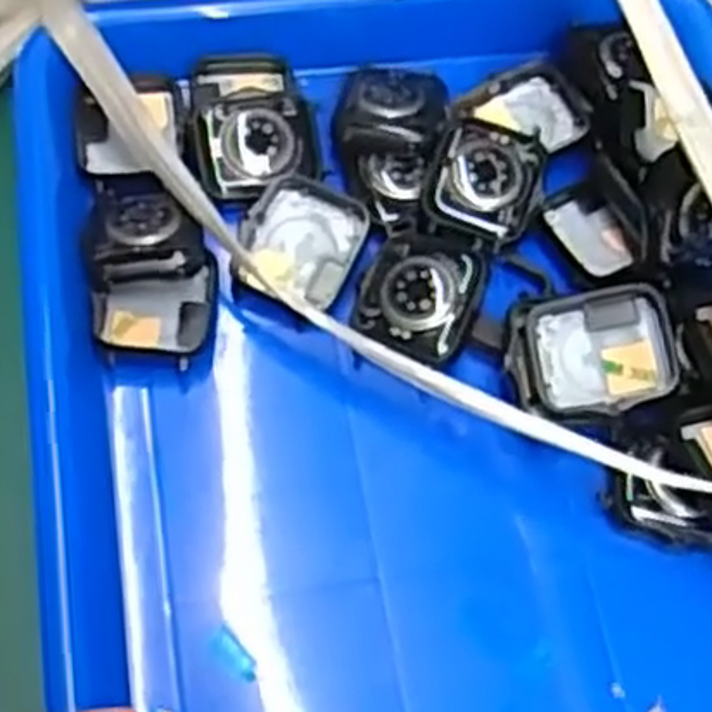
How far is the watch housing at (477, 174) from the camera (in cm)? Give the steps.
Edges: (504, 128), (467, 233)
Actual size ≈ 3.7 cm
Size in the image = √((504 - 467)² + (233 - 128)²) = 111 px
Focal length ≈ 1190 px
Distance from the camera = focal length × actual size / size in the image = 1190 × 3.7 / 111 = 39.7 cm
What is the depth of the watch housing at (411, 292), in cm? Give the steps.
Edges: (446, 240), (395, 350)
Actual size ≈ 3.8 cm
Size in the image = √((446 - 395)² + (350 - 240)²) = 121 px
Distance from the camera = focal length × actual size / size in the image = 1190 × 3.8 / 121 = 37.4 cm
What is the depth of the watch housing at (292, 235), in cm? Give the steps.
Edges: (320, 183), (265, 296)
Actual size ≈ 4.1 cm
Size in the image = √((320 - 265)² + (296 - 183)²) = 126 px
Distance from the camera = focal length × actual size / size in the image = 1190 × 4.1 / 126 = 38.7 cm
